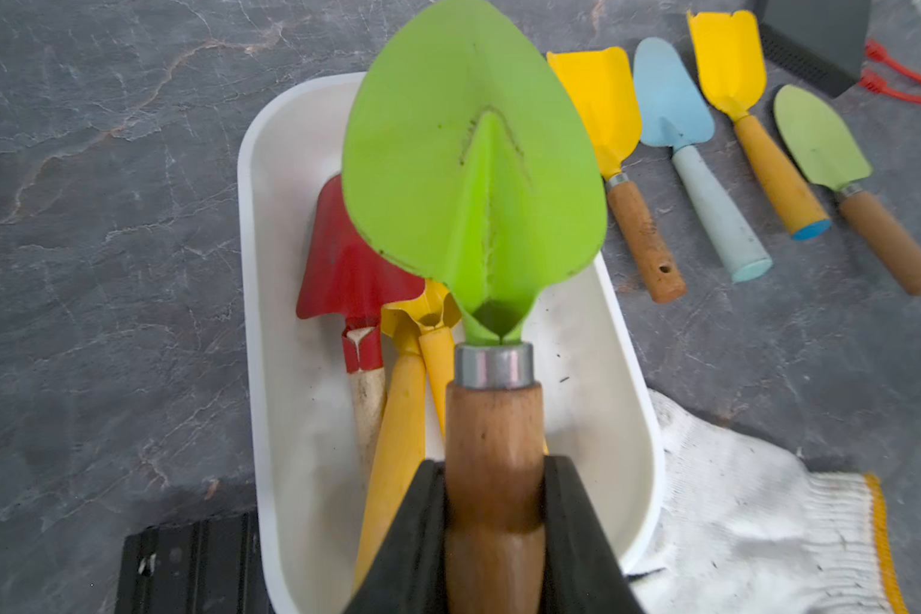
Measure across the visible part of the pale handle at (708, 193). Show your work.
Real span ≈ 10.4 cm
Edges: (683, 148), (756, 277)
Span in the image = √((756 - 683)² + (277 - 148)²) = 148 px
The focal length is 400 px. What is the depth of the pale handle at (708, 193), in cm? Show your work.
Depth = focal length × real span / span in the image = 400 × 10.4 / 148 = 28.1 cm
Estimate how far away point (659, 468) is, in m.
0.171
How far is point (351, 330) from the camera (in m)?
0.201
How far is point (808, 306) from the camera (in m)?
0.296
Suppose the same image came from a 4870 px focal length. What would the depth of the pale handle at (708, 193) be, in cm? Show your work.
Depth = focal length × real span / span in the image = 4870 × 10.4 / 148 = 342.2 cm
